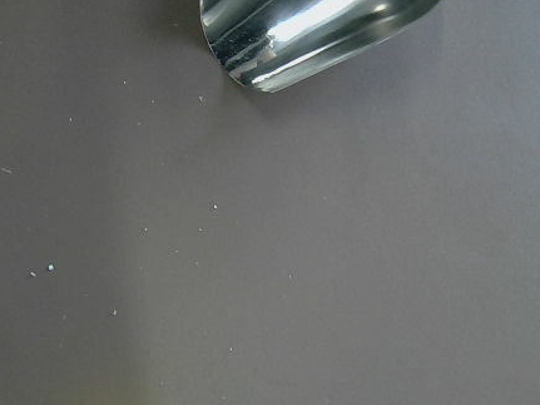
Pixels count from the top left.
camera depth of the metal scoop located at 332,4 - 322 mm
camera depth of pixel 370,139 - 349 mm
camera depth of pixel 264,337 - 352 mm
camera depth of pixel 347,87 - 347 mm
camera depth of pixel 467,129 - 353 mm
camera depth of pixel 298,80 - 330 mm
